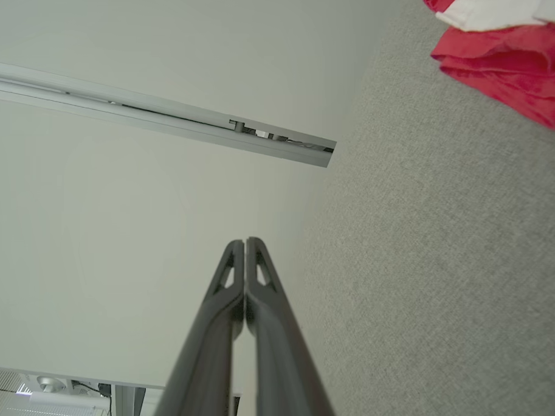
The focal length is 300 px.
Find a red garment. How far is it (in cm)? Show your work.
Position in the image: (544, 68)
Edge pixels: (525, 115), (546, 25)
Apparent span = √((546 − 525)² + (115 − 25)²) = 92 px
True span ≈ 3.9 cm
Distance from the camera = focal length × true span / apparent span = 300 × 3.9 / 92 = 12.7 cm
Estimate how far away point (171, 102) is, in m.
0.593
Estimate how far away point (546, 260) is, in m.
0.122
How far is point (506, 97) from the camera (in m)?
0.152
